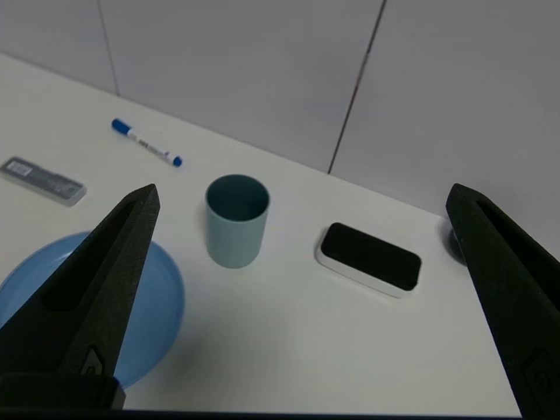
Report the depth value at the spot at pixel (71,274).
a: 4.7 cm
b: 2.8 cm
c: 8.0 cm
c

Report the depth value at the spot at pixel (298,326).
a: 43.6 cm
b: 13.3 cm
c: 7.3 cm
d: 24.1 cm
a

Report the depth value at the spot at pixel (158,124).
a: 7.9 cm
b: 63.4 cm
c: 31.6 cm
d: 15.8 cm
b

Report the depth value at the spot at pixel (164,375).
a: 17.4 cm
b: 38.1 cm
b

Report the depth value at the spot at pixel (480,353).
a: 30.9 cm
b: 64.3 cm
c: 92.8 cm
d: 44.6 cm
d

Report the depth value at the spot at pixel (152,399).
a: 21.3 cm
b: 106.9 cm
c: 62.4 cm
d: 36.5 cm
d

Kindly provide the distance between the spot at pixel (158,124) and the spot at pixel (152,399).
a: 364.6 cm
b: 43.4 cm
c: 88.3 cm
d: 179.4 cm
b

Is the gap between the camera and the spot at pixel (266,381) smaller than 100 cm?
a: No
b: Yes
b

